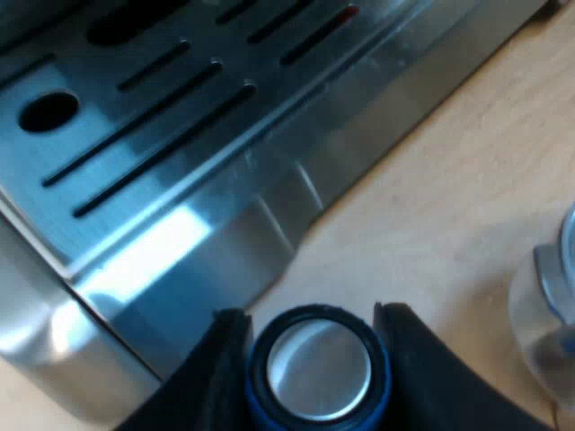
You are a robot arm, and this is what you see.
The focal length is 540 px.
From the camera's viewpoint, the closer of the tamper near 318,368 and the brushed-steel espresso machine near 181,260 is the tamper.
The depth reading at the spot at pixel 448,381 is 3.3 in.
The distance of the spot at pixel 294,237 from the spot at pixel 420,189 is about 2.5 in.
